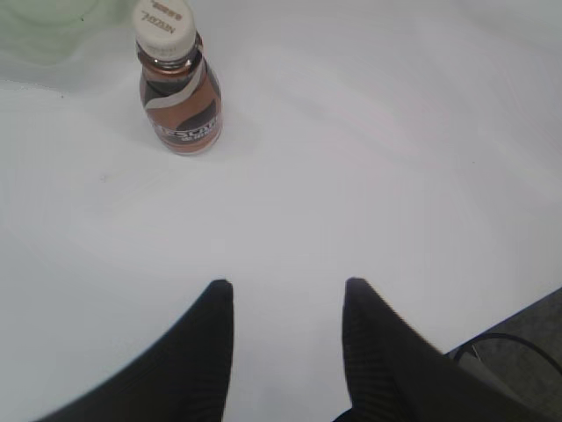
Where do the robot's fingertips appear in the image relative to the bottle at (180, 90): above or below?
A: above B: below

B

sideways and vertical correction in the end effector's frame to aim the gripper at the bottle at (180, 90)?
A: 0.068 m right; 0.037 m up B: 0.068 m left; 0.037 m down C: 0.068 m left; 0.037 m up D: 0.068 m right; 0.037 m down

C

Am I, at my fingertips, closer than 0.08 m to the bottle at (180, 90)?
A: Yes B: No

B

